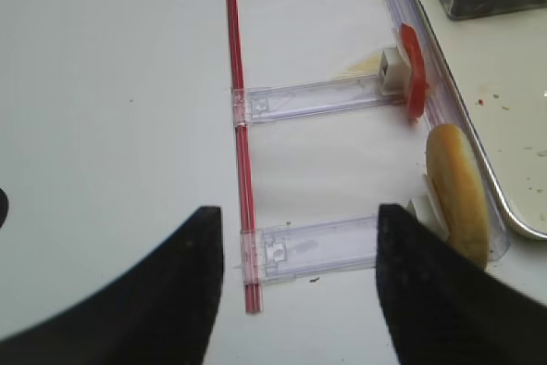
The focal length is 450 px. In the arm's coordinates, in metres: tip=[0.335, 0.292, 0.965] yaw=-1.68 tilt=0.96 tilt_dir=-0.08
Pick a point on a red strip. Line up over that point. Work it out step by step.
Red strip: pixel (243, 160)
Going straight down, the gripper lands at: (311, 353)
Offset right in the picture ~ -0.053 m
Offset up in the picture ~ 0.146 m
Picture right, in the arm's axes = (cos(yaw), sin(yaw)) = (cos(-1.68), sin(-1.68)) = (-0.109, -0.994)
Picture up, in the arm's axes = (-sin(yaw), cos(yaw)) = (0.994, -0.109)
Move = offset right * picture right + offset up * picture up = -0.053 * (-0.109, -0.994) + 0.146 * (0.994, -0.109) = (0.151, 0.037) m
New position = tip + move = (0.335, 0.292) + (0.151, 0.037) = (0.486, 0.329) m
Distance to move = sqrt(0.151**2 + 0.037**2) = 0.155 m
Lined up before moving (within 0.02 m)? 0.155 >= 0.02, so no
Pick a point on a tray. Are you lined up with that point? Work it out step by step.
Tray: pixel (511, 63)
Going straight down, the gripper lands at: (311, 353)
Offset right in the picture ~ 0.188 m
Offset up in the picture ~ 0.238 m
Picture right, in the arm's axes = (cos(yaw), sin(yaw)) = (cos(-1.68), sin(-1.68)) = (-0.109, -0.994)
Picture up, in the arm's axes = (-sin(yaw), cos(yaw)) = (0.994, -0.109)
Move = offset right * picture right + offset up * picture up = 0.188 * (-0.109, -0.994) + 0.238 * (0.994, -0.109) = (0.216, -0.213) m
New position = tip + move = (0.335, 0.292) + (0.216, -0.213) = (0.551, 0.079) m
Distance to move = sqrt(0.216**2 + (-0.213)**2) = 0.303 m
Lined up (within 0.02 m)? 0.303 >= 0.02, so no
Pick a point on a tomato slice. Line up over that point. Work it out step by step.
Tomato slice: pixel (418, 84)
Going straight down, the gripper lands at: (311, 353)
Offset right in the picture ~ 0.087 m
Offset up in the picture ~ 0.180 m
Picture right, in the arm's axes = (cos(yaw), sin(yaw)) = (cos(-1.68), sin(-1.68)) = (-0.109, -0.994)
Picture up, in the arm's axes = (-sin(yaw), cos(yaw)) = (0.994, -0.109)
Move = offset right * picture right + offset up * picture up = 0.087 * (-0.109, -0.994) + 0.180 * (0.994, -0.109) = (0.169, -0.106) m
New position = tip + move = (0.335, 0.292) + (0.169, -0.106) = (0.504, 0.186) m
Distance to move = sqrt(0.169**2 + (-0.106)**2) = 0.199 m
Lined up before moving (within 0.02 m)? 0.199 >= 0.02, so no
